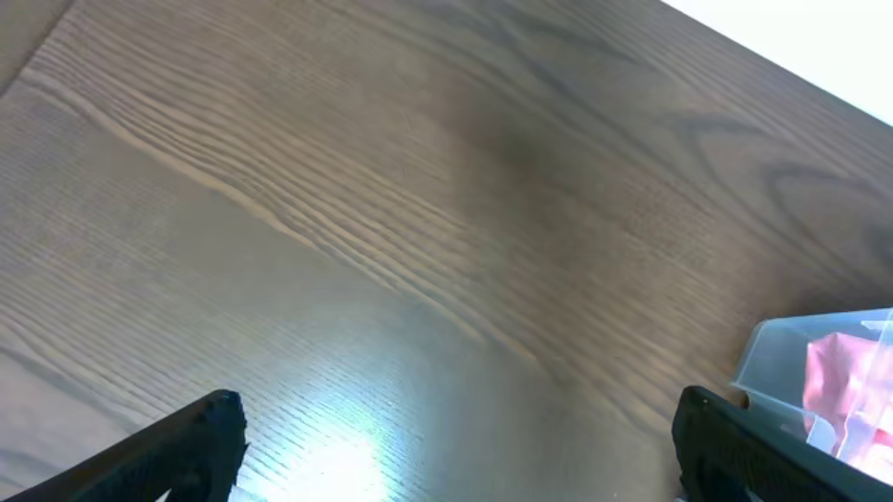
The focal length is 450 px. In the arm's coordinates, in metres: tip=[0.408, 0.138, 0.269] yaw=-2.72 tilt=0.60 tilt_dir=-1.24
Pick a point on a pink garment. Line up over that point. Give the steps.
Pink garment: pixel (847, 388)
Spot straight below the gripper: (422, 340)
Offset right in the picture ≈ 0.295 m
Offset up in the picture ≈ -0.026 m
Picture right, in the arm's axes = (cos(yaw), sin(yaw)) = (cos(-2.72), sin(-2.72)) = (-0.912, -0.409)
Picture up, in the arm's axes = (-sin(yaw), cos(yaw)) = (0.409, -0.912)
Move = offset right × picture right + offset up × picture up = 0.295 × (-0.912, -0.409) + (-0.026) × (0.409, -0.912) = (-0.280, -0.097) m
Goal = tip + move = (0.408, 0.138) + (-0.280, -0.097) = (0.128, 0.041) m
Length of the move = √((-0.280)² + (-0.097)²) = 0.296 m
Lined up already (within 0.02 m)? 0.296 ≥ 0.02, so no
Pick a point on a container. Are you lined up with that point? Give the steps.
Container: pixel (770, 377)
Spot straight below the gripper: (422, 340)
Offset right in the picture ≈ 0.282 m
Offset up in the picture ≈ -0.026 m
Picture right, in the arm's axes = (cos(yaw), sin(yaw)) = (cos(-2.72), sin(-2.72)) = (-0.912, -0.409)
Picture up, in the arm's axes = (-sin(yaw), cos(yaw)) = (0.409, -0.912)
Move = offset right × picture right + offset up × picture up = 0.282 × (-0.912, -0.409) + (-0.026) × (0.409, -0.912) = (-0.268, -0.092) m
Goal = tip + move = (0.408, 0.138) + (-0.268, -0.092) = (0.140, 0.046) m
Length of the move = √((-0.268)² + (-0.092)²) = 0.283 m
Lined up (within 0.02 m)? 0.283 ≥ 0.02, so no
